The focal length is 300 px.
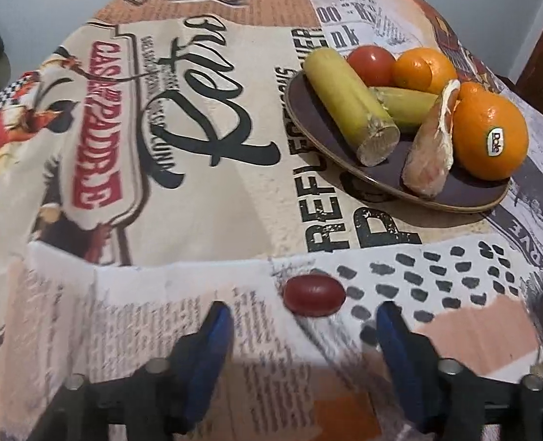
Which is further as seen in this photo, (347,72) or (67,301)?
(347,72)

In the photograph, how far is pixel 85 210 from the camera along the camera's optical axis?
16.3cm

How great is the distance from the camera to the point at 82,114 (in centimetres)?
19.7

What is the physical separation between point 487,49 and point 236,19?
191.3 centimetres

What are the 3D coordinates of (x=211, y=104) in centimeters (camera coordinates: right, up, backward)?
(-5.0, 9.2, -22.6)

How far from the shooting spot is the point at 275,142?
204 mm

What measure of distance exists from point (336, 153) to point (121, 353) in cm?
15.8

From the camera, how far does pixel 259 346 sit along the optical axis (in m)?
0.13

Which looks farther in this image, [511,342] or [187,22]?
[187,22]

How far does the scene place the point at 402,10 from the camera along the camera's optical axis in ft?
1.21

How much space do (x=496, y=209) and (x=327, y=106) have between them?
147 mm

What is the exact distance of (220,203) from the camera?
172mm

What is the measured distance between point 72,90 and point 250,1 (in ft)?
0.98

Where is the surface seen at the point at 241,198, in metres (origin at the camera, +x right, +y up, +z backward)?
(-0.017, 0.013, -0.174)

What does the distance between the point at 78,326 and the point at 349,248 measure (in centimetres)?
14.8

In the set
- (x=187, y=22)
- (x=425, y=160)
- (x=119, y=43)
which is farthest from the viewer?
(x=187, y=22)

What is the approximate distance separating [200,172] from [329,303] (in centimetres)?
11.1

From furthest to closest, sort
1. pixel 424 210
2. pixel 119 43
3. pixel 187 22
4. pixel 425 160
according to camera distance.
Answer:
pixel 187 22 → pixel 119 43 → pixel 424 210 → pixel 425 160

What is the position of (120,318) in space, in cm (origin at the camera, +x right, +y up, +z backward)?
(-7.7, -4.8, -13.2)

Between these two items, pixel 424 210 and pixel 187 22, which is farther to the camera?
pixel 187 22

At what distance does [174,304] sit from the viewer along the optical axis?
0.458ft

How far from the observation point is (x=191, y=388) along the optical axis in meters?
0.07

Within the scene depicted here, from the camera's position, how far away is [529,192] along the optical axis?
19.9 cm
